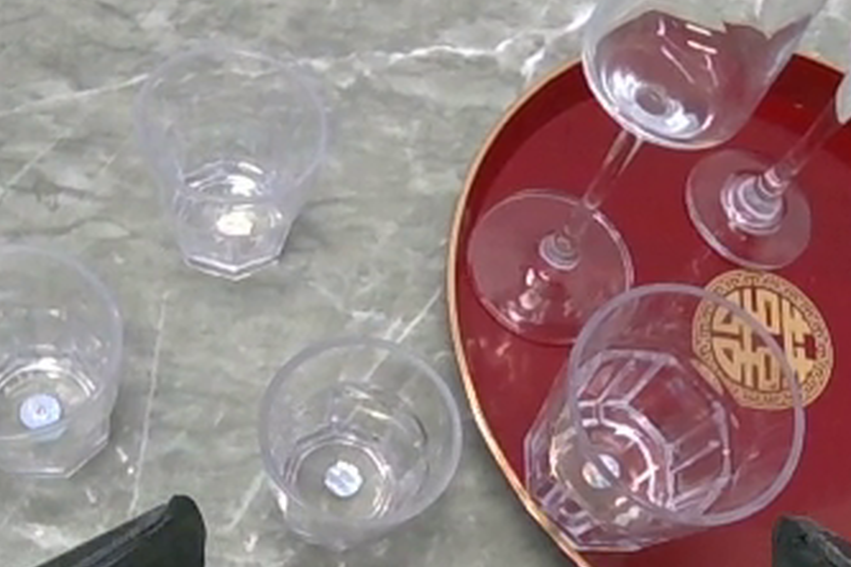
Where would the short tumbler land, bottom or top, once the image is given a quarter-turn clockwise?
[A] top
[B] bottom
A
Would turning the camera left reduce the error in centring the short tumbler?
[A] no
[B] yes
B
